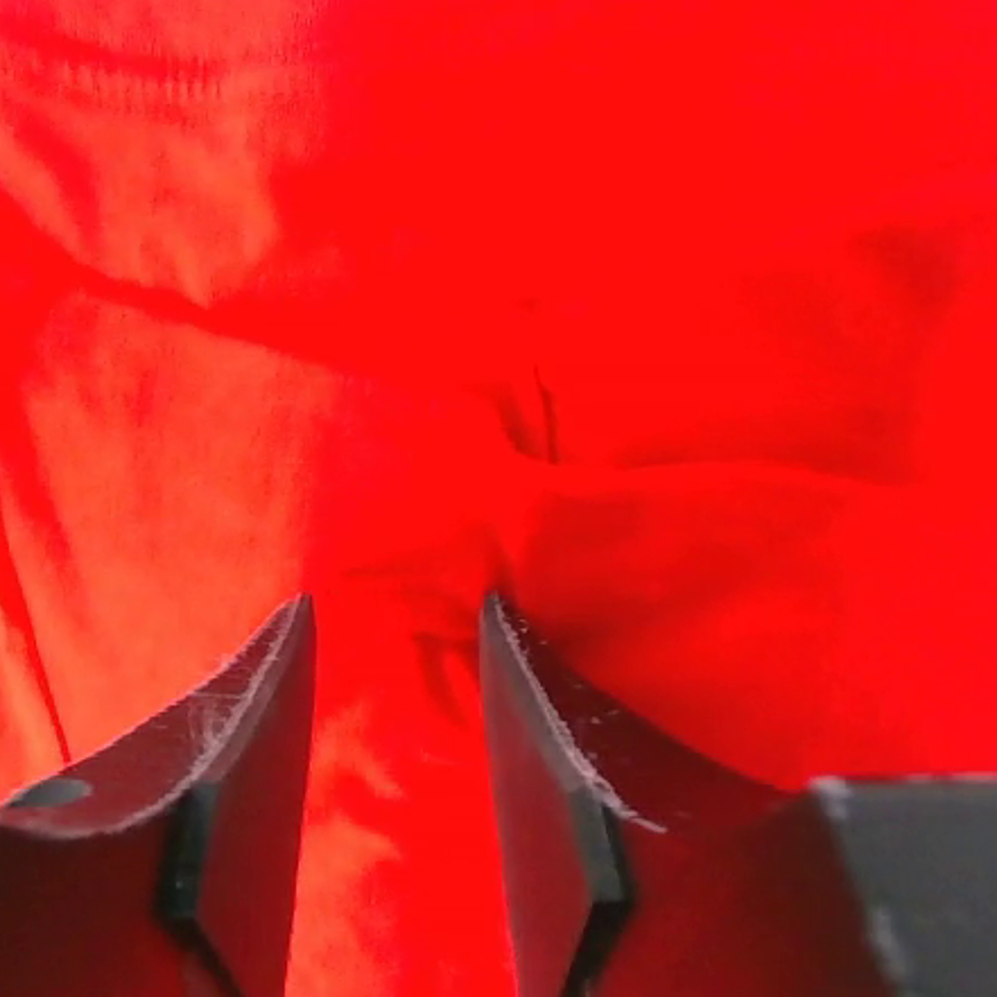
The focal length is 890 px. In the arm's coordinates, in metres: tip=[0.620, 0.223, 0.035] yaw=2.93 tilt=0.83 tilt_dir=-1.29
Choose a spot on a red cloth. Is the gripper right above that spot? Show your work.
Red cloth: pixel (674, 301)
Spot straight below the gripper: (409, 617)
Offset right in the image ≈ 0.043 m
Offset up in the image ≈ 0.052 m
Image right, in the arm's axes = (cos(yaw), sin(yaw)) = (cos(2.93), sin(2.93)) = (-0.978, 0.210)
Image up, in the arm's axes = (-sin(yaw), cos(yaw)) = (-0.210, -0.978)
Move = offset right · image right + offset up · image up = 0.043 · (-0.978, 0.210) + 0.052 · (-0.210, -0.978) = (-0.053, -0.042) m
Target = tip + move = (0.620, 0.223) + (-0.053, -0.042) = (0.567, 0.181) m
Distance to move = √((-0.053)² + (-0.042)²) = 0.068 m
Lined up (within 0.02 m)? 0.068 ≥ 0.02, so no
